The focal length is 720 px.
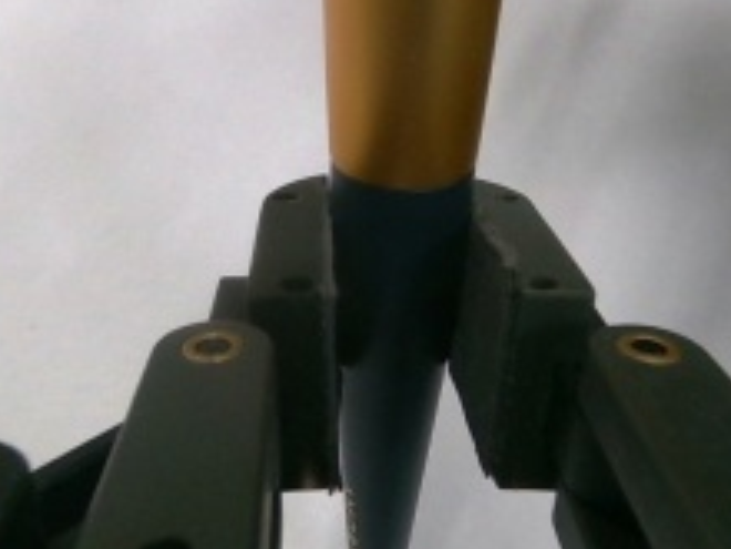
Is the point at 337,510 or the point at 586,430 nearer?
the point at 586,430

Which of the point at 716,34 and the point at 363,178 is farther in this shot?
the point at 716,34

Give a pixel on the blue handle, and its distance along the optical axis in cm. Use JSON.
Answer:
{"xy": [393, 410], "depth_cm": 11.4}

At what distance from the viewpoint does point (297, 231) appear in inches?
3.86

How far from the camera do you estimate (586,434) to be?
80mm

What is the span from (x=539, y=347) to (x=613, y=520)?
2.1cm

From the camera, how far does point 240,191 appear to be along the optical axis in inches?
8.63

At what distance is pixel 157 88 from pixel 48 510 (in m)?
0.186

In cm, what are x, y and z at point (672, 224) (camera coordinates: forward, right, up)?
(24.0, 10.1, 1.6)

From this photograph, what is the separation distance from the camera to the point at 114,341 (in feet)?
0.626

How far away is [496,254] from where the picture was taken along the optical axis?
0.094m

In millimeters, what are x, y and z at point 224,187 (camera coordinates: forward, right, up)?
(219, -43, 26)

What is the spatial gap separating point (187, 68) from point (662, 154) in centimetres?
16.4

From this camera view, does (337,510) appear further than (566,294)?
Yes

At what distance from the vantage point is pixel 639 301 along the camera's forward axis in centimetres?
22.3

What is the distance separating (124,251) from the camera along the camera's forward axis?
0.204 m

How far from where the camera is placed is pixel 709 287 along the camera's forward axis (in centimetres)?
23.0

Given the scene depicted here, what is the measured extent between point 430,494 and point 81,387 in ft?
0.309
